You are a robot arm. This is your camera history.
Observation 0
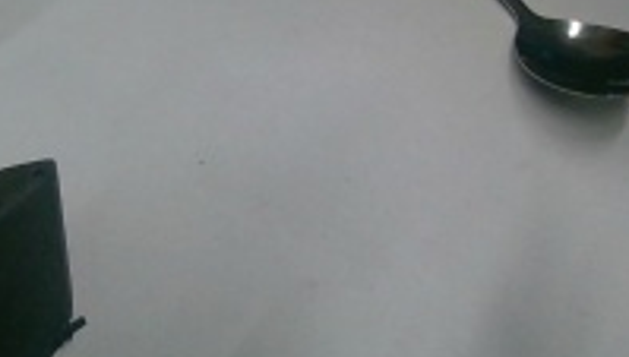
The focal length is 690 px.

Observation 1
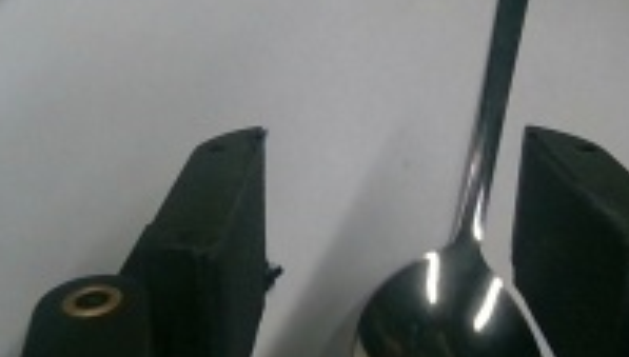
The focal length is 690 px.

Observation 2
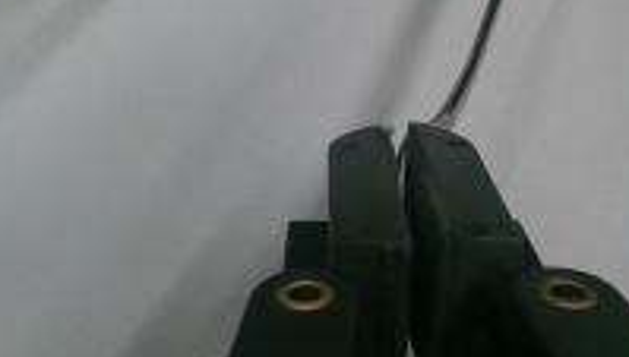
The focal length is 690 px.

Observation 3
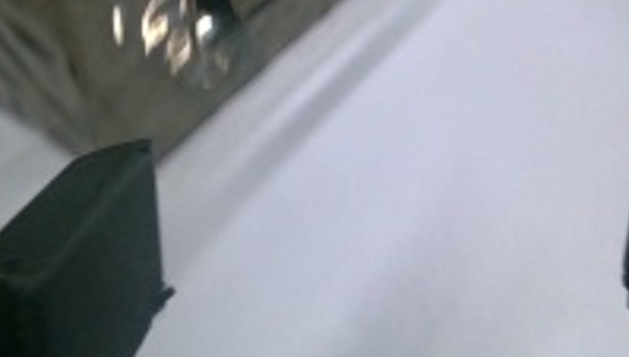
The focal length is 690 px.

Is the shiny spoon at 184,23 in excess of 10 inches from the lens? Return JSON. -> {"answer": false}
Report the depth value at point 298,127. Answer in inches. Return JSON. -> {"answer_in": 8.9}
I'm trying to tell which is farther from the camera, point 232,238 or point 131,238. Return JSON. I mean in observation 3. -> {"answer": "point 232,238"}
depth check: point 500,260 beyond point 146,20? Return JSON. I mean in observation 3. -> {"answer": true}
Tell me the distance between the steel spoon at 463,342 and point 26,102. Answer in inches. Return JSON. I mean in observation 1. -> {"answer_in": 4.1}
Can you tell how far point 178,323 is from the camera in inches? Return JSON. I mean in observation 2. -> {"answer_in": 5.7}
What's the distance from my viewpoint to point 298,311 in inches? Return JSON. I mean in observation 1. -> {"answer_in": 5.4}
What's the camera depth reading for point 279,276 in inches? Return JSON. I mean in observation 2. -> {"answer_in": 3.0}
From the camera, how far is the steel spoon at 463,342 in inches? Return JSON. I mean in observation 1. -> {"answer_in": 4.4}
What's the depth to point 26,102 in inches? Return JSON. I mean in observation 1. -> {"answer_in": 5.9}
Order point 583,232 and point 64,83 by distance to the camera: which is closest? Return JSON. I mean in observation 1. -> {"answer": "point 583,232"}
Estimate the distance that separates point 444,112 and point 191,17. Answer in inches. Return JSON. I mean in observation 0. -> {"answer_in": 2.9}
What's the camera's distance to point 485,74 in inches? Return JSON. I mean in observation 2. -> {"answer_in": 7.0}
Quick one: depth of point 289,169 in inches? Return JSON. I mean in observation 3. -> {"answer_in": 8.6}
